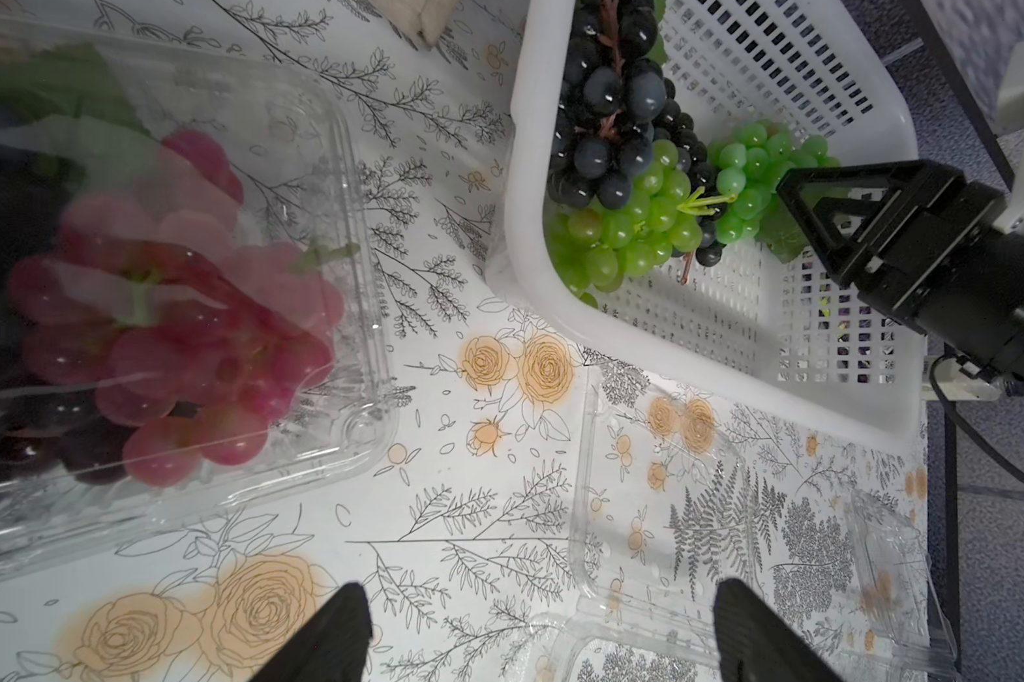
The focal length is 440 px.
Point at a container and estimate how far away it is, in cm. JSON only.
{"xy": [149, 280], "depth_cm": 11.5}
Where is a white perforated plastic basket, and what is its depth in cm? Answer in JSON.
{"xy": [758, 332], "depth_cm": 38.4}
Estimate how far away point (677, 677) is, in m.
0.31
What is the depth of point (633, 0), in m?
0.20
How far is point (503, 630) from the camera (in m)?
0.24
